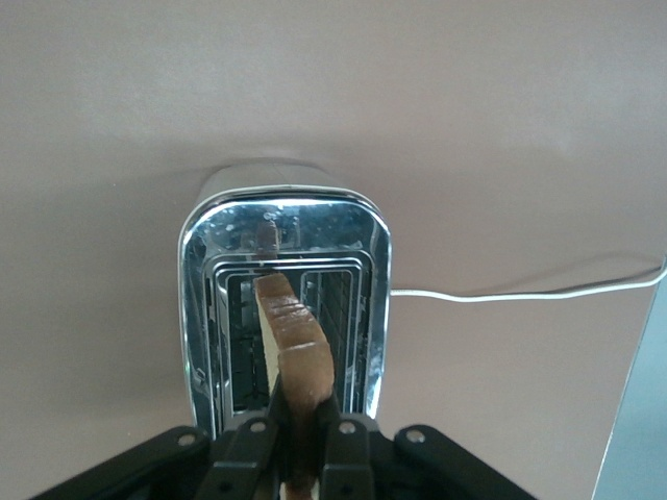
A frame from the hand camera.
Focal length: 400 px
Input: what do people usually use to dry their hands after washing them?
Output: a towel
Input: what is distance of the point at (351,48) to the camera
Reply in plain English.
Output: Close to 0.421 m.
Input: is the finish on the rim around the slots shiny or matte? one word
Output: shiny
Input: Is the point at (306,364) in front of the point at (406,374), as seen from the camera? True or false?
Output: true
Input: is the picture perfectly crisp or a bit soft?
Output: it's a bit soft and grainy, though the main things are still easy to make out.
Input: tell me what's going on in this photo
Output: a black gripper is holding a slice of bread over a shiny toaster, lined up near its slots. the toaster sits on a plain brownish surface with a white cord running off to the right. there's a pale blue area in the lower right corner.
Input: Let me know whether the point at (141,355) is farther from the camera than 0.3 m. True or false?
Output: true
